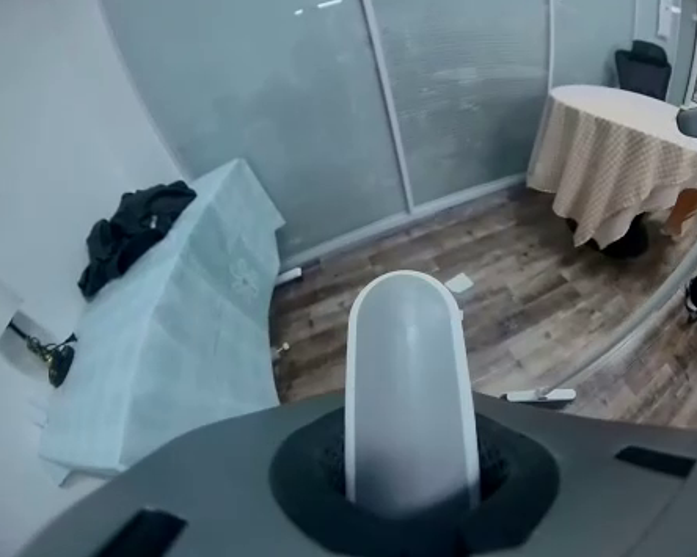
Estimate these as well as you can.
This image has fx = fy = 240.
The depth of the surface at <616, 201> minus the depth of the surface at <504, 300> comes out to -42.2 centimetres.
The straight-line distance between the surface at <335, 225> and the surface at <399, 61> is 97.4 centimetres.
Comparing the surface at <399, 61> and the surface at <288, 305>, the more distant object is the surface at <288, 305>.
